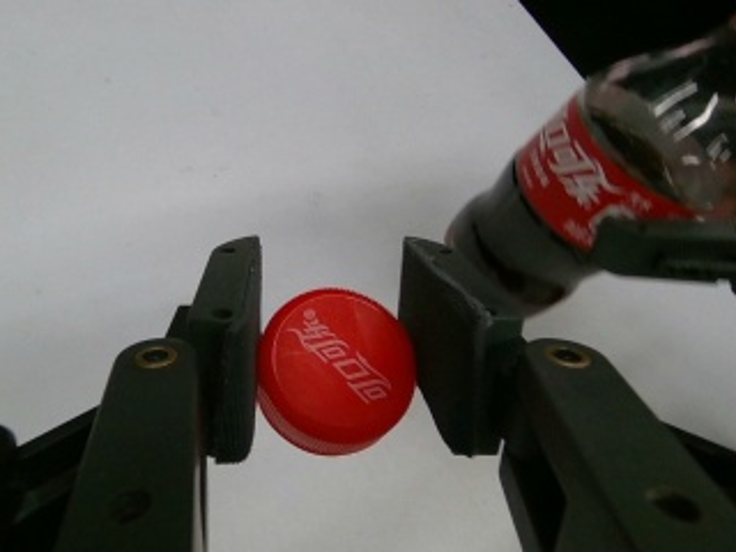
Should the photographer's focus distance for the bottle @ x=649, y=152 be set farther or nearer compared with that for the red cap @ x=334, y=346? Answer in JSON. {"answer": "farther"}
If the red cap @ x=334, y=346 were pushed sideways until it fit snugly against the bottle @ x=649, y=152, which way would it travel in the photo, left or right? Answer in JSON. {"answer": "right"}
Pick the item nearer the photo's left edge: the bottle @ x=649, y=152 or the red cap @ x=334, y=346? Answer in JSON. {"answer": "the red cap"}
